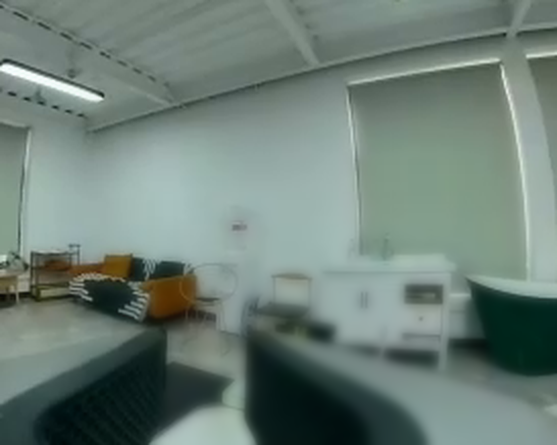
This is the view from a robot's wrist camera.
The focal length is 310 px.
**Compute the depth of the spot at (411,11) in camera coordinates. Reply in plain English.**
Approximately 2.29 m.

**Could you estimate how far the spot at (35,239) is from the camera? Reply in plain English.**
Somewhere near 3.39 m.

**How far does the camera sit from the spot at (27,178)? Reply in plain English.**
Its depth is about 3.24 m.

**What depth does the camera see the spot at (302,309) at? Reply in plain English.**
2.54 m.

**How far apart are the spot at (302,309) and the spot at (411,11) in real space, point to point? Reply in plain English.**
I get 2.65 m.

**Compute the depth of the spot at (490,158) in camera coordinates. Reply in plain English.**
Maybe 2.58 m.

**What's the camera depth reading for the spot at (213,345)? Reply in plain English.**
Depth: 2.63 m.

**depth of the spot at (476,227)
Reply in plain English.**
Approximately 2.63 m.

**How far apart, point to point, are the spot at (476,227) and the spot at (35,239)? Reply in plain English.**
5.05 m

